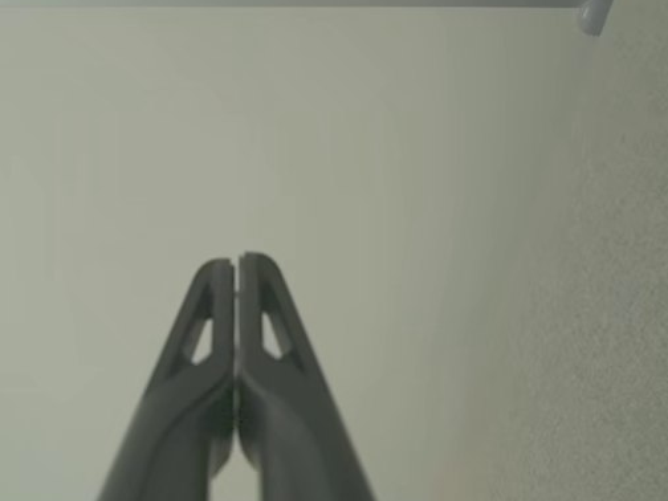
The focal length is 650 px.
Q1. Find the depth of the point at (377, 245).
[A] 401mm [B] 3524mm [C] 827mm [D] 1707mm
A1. [C] 827mm

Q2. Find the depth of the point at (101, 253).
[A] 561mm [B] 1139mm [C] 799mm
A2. [C] 799mm

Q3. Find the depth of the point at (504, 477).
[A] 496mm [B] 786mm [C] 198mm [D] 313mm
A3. [A] 496mm

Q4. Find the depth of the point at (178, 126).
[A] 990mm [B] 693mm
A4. [B] 693mm

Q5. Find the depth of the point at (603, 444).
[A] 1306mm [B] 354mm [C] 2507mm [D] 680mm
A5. [B] 354mm

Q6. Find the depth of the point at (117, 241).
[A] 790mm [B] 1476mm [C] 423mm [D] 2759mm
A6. [A] 790mm

